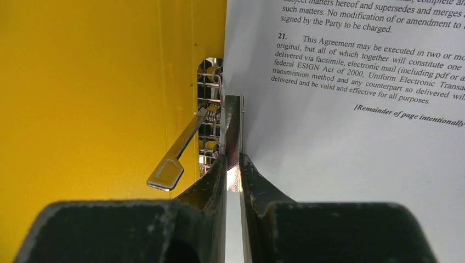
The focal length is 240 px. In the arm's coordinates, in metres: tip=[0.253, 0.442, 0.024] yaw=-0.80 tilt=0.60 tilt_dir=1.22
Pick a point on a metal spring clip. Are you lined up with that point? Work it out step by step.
Metal spring clip: pixel (232, 123)
Where the gripper would land if lowered vertically: (233, 159)
Error right in the image ≈ 0.000 m
Error up in the image ≈ 0.025 m
Image right, in the arm's axes = (cos(yaw), sin(yaw)) = (cos(-0.80), sin(-0.80)) = (0.697, -0.717)
Image up, in the arm's axes = (-sin(yaw), cos(yaw)) = (0.717, 0.697)
Move = error right * image right + error up * image up = 0.000 * (0.697, -0.717) + 0.025 * (0.717, 0.697) = (0.018, 0.017) m
New position = tip + move = (0.253, 0.442) + (0.018, 0.017) = (0.271, 0.459) m
Length of the move = sqrt(0.018^2 + 0.017^2) = 0.025 m
Lined up (within 0.02 m)? 0.025 >= 0.02, so no
